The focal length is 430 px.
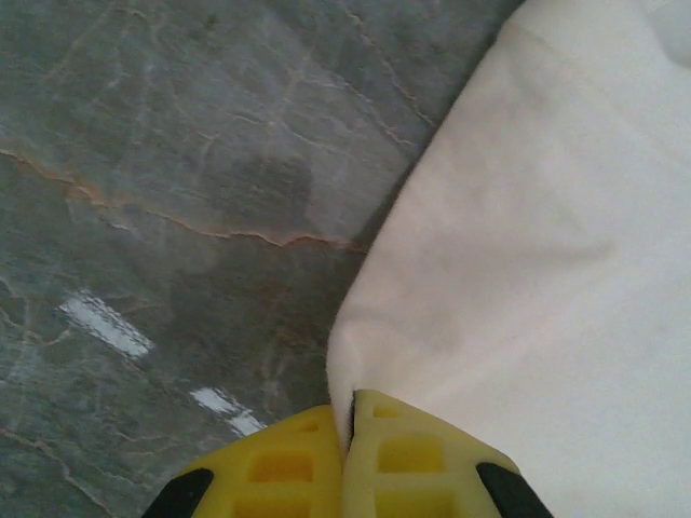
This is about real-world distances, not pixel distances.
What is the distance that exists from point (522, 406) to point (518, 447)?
1.5cm

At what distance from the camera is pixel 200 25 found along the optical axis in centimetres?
11.4

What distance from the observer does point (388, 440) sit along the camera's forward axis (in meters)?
0.072

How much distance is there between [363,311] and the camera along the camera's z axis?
131 millimetres

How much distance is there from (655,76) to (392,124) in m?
0.090

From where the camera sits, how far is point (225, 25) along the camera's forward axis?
0.378 ft

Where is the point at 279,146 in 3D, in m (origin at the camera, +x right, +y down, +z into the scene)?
(-0.018, -0.033, 0.122)

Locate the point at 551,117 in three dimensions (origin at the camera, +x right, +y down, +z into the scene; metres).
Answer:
(0.066, -0.045, 0.132)

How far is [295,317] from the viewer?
131mm

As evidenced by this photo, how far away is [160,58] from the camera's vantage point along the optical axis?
0.114 m

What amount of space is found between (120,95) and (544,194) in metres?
0.128

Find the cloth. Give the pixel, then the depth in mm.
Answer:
(539, 239), 137 mm

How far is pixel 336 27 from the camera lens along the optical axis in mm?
121

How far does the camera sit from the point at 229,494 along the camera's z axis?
0.058 metres

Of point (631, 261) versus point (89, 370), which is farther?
point (631, 261)

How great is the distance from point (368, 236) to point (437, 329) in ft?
0.121

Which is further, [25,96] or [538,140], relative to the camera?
[538,140]
